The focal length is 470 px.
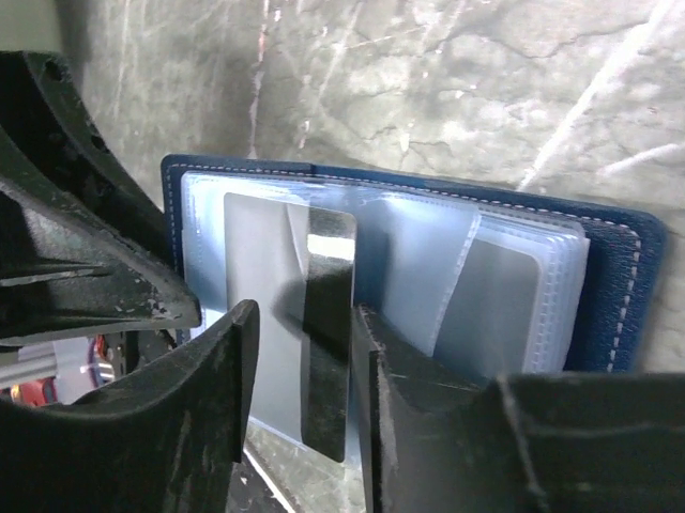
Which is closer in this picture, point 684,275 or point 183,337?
point 684,275

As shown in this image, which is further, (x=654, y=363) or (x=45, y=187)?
(x=45, y=187)

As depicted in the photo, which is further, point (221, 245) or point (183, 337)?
point (183, 337)

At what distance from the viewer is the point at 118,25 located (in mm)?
312

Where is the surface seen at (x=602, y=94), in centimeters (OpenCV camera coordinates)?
(5.3, -3.3, 9.6)

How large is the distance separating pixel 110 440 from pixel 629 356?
0.316ft

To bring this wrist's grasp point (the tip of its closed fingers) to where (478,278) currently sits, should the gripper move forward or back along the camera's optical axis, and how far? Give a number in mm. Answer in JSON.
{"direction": "back", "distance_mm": 38}

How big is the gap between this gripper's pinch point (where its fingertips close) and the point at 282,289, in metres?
0.011

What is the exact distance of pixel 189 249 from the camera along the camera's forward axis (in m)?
0.167

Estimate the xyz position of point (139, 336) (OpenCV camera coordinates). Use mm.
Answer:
(-156, 61, 350)

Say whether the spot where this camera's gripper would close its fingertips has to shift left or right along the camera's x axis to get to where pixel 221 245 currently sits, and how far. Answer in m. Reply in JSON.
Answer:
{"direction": "left", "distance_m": 0.030}

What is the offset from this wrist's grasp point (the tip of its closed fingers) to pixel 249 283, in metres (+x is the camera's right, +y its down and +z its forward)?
(-0.019, -0.009, 0.006)

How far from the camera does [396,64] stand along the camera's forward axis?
13.5 cm

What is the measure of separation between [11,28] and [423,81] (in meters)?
0.366

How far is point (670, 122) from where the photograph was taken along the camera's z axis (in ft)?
0.290

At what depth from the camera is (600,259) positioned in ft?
0.316

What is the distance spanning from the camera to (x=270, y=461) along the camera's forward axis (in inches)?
8.70

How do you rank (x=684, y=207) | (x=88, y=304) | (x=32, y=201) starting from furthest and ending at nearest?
(x=88, y=304) > (x=32, y=201) > (x=684, y=207)

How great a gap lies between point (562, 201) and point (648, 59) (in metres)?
0.030

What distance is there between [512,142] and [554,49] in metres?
0.021

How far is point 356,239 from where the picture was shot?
132mm

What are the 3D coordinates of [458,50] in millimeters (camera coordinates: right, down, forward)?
(30, -53, 119)

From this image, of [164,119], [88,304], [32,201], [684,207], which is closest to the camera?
[684,207]

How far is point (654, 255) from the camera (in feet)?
0.300

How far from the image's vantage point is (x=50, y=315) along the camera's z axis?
16.9 centimetres

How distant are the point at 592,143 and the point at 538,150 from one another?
1.1cm

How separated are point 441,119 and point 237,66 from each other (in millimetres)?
114
